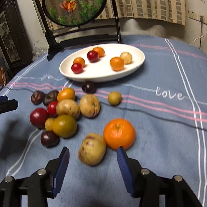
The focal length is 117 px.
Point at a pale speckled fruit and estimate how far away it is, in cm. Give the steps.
Location: (92, 149)
Opposite edges: (86, 164), (99, 134)
Size in the image = sqrt((99 - 86)**2 + (164 - 134)**2) = 33 px
True size ~ 4.3 cm
Depth = focal length * true size / size in the image = 117 * 4.3 / 33 = 15.2 cm
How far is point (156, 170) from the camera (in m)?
0.135
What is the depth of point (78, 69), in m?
0.307
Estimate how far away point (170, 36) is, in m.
0.669
